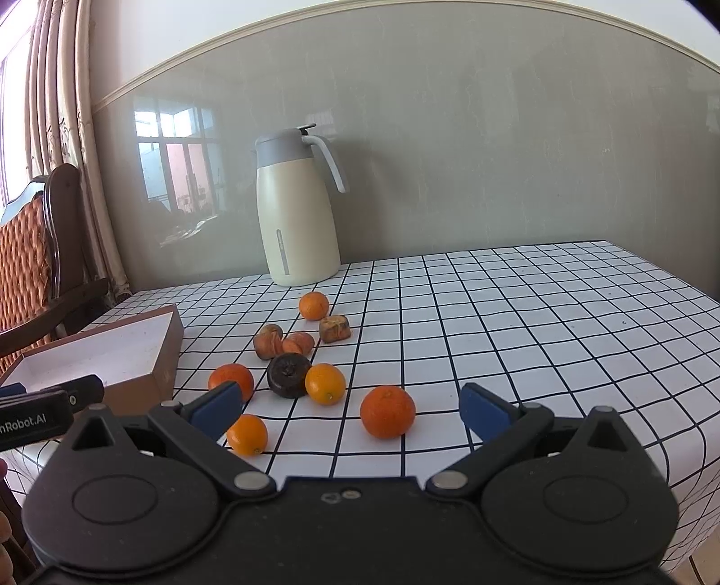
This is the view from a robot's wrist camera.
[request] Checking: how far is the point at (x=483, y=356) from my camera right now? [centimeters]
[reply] roughly 30.2 cm
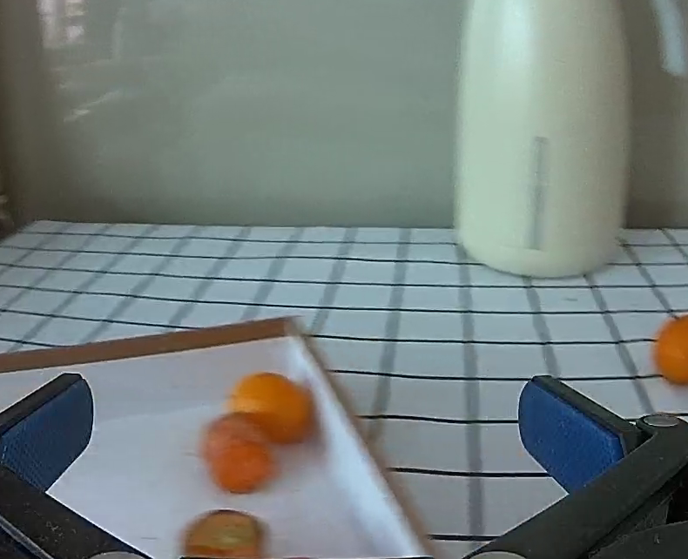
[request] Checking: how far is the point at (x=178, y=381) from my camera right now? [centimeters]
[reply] roughly 31.0 cm
